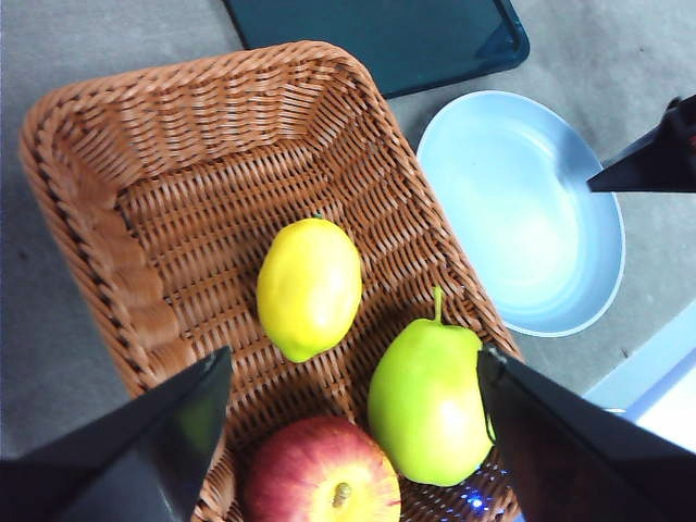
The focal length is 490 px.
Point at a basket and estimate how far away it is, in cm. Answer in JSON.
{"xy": [131, 206], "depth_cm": 28.8}
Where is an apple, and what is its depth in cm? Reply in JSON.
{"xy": [322, 476], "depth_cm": 22.4}
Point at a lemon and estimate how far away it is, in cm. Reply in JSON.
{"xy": [308, 285], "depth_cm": 25.2}
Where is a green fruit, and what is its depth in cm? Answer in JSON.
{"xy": [426, 397], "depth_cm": 24.7}
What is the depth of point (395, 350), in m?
0.275
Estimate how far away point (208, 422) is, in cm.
11.2
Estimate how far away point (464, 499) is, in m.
0.272
